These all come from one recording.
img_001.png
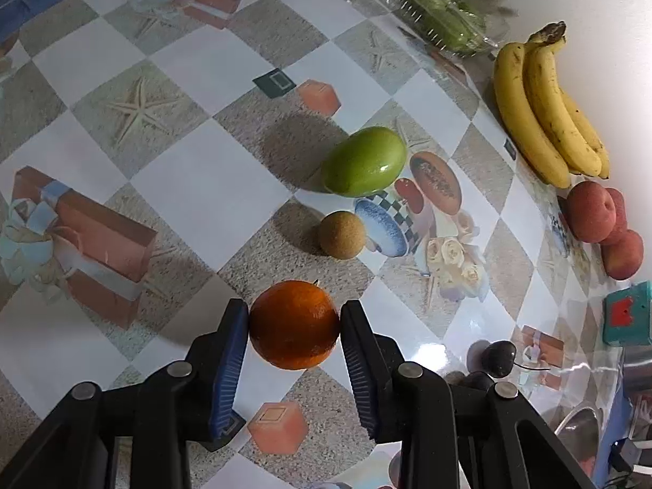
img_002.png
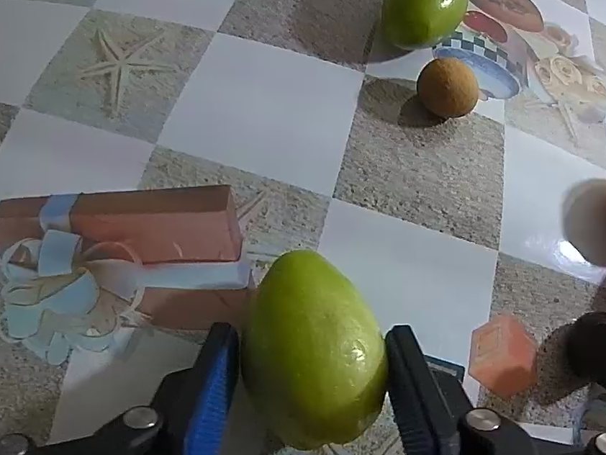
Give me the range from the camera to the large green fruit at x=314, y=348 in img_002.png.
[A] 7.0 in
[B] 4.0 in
[B] 4.0 in
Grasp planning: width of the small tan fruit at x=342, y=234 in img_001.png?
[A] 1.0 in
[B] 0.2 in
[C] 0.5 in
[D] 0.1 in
[A] 1.0 in
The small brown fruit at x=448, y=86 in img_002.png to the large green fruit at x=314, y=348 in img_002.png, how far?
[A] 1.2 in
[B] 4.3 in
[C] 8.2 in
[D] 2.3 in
[B] 4.3 in
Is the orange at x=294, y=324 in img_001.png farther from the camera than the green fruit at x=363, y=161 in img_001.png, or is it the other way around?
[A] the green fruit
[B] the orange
[A] the green fruit
